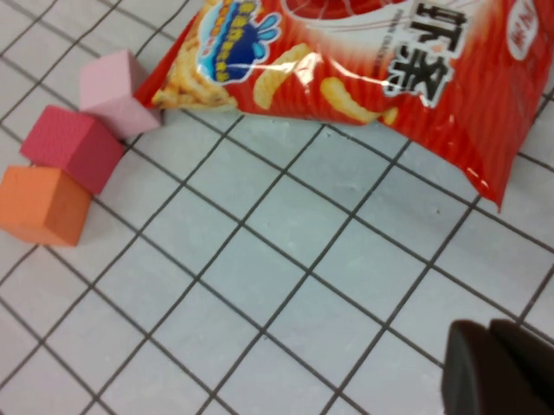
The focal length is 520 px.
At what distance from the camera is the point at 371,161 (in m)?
0.298

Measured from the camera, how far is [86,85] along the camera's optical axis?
1.033 ft

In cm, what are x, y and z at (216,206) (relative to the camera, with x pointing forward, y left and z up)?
(30.5, 3.4, 0.8)

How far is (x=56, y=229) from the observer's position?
0.296 metres

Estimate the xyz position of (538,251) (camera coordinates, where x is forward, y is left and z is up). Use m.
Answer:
(0.263, -0.131, -0.016)

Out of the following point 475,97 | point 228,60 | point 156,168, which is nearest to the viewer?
point 475,97

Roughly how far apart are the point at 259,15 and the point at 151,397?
0.664ft

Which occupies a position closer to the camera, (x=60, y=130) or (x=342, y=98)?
(x=342, y=98)

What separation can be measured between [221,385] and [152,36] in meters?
0.240

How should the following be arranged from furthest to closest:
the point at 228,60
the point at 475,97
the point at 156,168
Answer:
the point at 156,168, the point at 228,60, the point at 475,97

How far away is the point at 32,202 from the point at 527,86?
26.3cm

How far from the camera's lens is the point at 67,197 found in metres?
0.303

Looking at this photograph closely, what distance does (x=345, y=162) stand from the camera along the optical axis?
0.987 feet

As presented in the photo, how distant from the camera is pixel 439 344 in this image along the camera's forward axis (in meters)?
0.254

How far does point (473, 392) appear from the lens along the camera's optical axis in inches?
3.73

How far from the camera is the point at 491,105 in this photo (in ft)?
0.777

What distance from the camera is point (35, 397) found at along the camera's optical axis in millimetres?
279

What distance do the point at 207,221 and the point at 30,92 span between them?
0.557 ft

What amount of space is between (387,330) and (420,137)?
0.312 feet

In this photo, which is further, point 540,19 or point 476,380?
point 540,19

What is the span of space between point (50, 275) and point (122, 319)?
0.181ft

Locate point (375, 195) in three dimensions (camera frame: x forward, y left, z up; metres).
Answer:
(0.290, -0.055, 0.013)
